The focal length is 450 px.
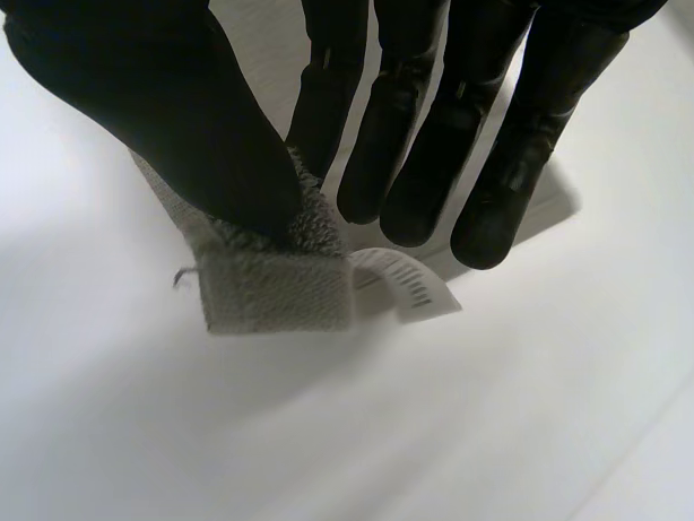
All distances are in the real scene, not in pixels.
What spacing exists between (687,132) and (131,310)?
61.7cm

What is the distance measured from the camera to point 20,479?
21.2cm

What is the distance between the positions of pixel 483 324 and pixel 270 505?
16.6cm

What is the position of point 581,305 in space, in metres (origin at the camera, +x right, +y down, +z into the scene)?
(0.173, 0.033, 0.328)

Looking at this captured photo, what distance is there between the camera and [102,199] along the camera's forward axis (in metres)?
0.246

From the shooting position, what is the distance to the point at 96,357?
23.1 centimetres

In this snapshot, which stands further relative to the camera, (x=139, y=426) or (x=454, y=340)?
(x=454, y=340)

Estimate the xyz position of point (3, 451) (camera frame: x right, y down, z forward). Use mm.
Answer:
(-165, 92, 212)

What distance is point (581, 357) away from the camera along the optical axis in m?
0.314

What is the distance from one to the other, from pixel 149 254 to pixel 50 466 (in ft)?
0.375

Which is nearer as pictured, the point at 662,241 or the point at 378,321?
the point at 378,321

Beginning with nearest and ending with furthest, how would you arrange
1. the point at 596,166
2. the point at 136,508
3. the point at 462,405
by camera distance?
the point at 136,508 → the point at 462,405 → the point at 596,166

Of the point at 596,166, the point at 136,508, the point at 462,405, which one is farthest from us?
the point at 596,166

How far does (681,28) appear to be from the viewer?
59.3 cm

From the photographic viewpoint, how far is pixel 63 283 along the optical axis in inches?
9.21

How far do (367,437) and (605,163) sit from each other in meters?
0.334

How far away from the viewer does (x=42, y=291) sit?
0.231 metres

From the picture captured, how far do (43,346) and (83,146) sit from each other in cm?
11.1

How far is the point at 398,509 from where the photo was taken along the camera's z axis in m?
0.255

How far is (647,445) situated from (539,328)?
0.119m

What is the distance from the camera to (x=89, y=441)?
22.3 centimetres

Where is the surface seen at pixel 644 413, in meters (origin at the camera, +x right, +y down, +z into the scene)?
(0.218, 0.112, 0.325)
